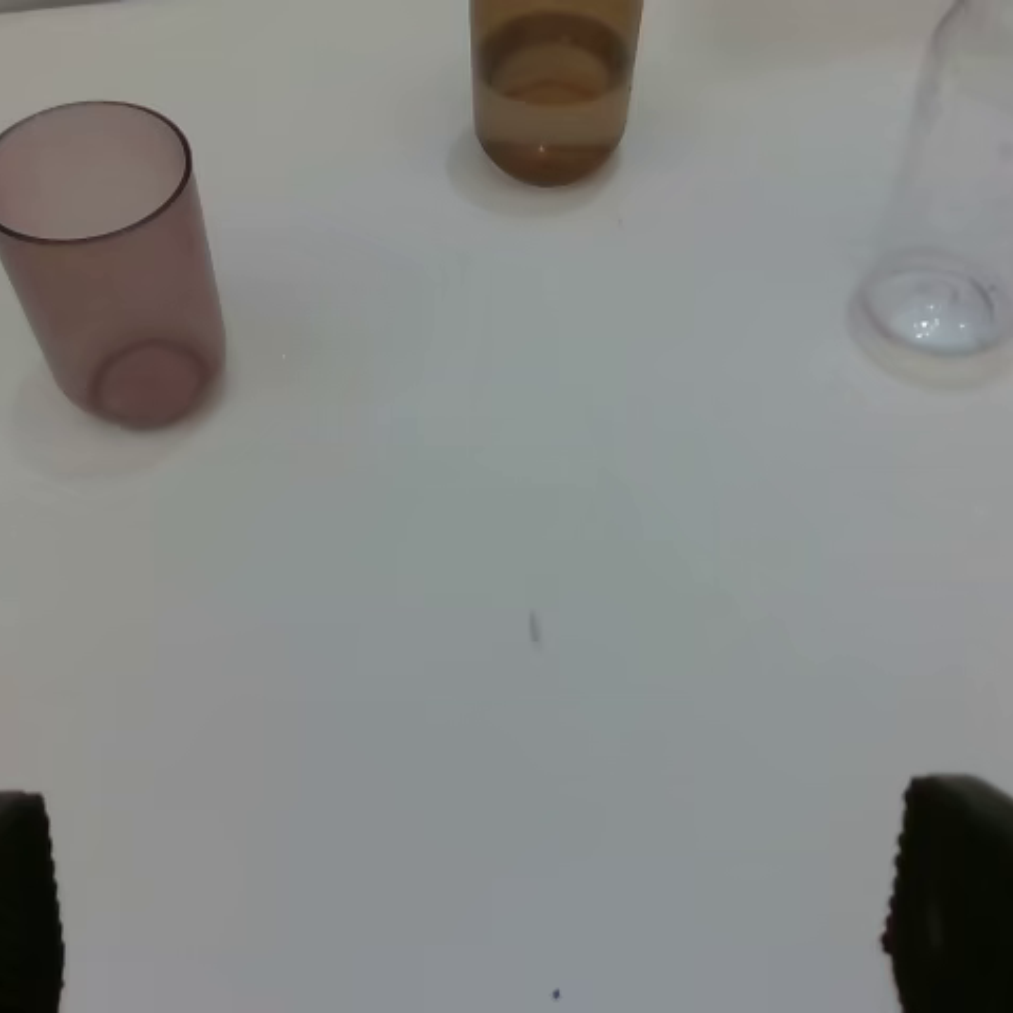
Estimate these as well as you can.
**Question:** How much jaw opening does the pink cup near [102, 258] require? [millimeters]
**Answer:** 60 mm

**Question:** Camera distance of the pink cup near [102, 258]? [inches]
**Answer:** 14.6 in

